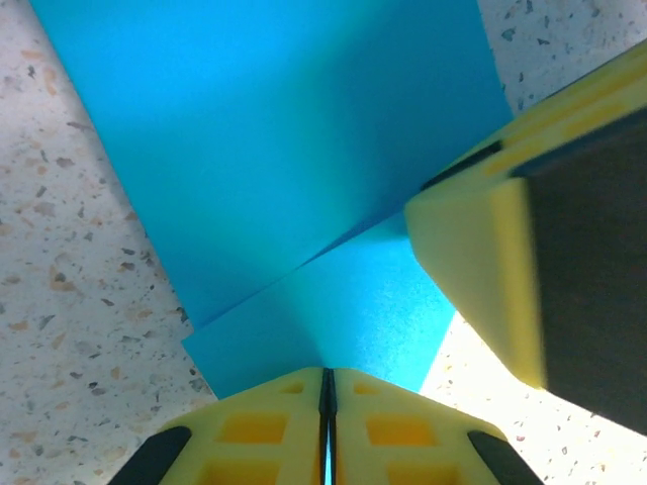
hey which is further back, the spot at (119,328) or the spot at (622,225)
Answer in JSON.
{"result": "spot at (119,328)"}
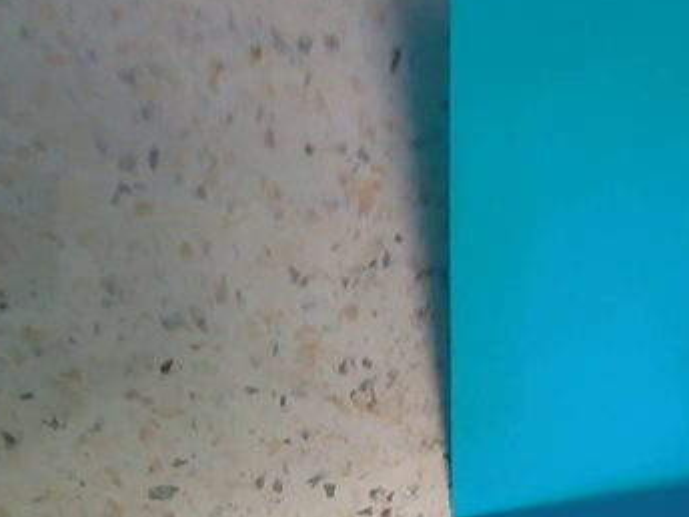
hey which is further back, the spot at (135,239) or the spot at (615,455)
Answer in JSON.
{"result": "spot at (615,455)"}
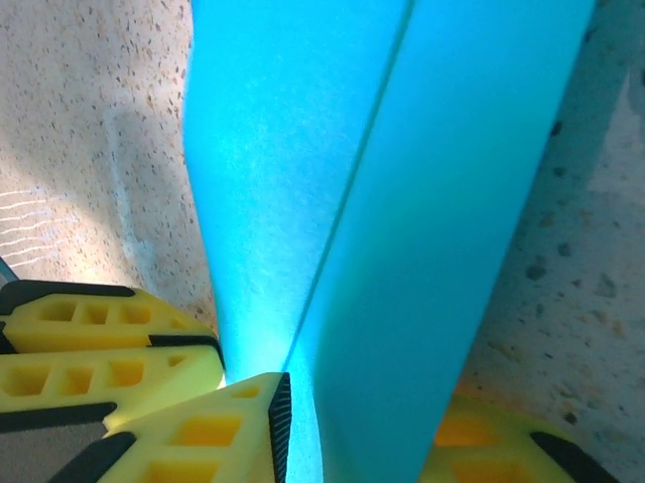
hey which is further back, the spot at (367,110) or the spot at (207,284)
Answer in JSON.
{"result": "spot at (207,284)"}
